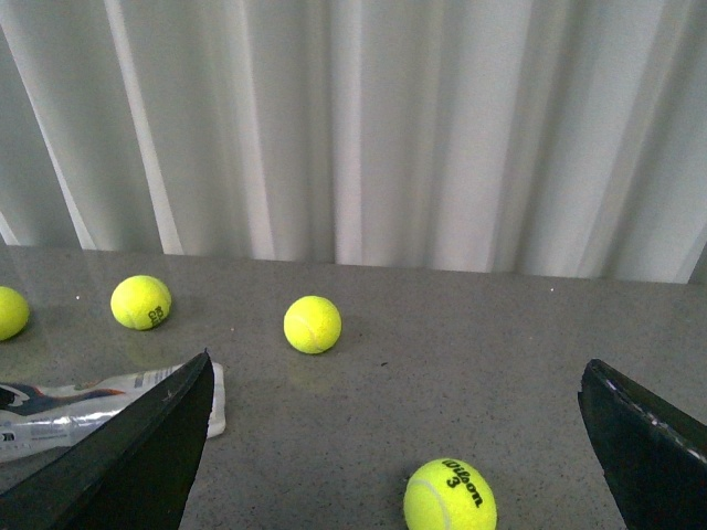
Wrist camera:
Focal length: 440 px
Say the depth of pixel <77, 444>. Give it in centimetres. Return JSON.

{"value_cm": 7.1}

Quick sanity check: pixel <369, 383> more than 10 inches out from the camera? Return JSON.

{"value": true}

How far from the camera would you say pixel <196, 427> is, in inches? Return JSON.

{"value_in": 3.6}

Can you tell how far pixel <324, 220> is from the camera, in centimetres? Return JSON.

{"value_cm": 72.5}

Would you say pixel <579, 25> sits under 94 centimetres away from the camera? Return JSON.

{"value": true}

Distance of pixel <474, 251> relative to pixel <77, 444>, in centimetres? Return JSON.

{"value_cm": 67.6}

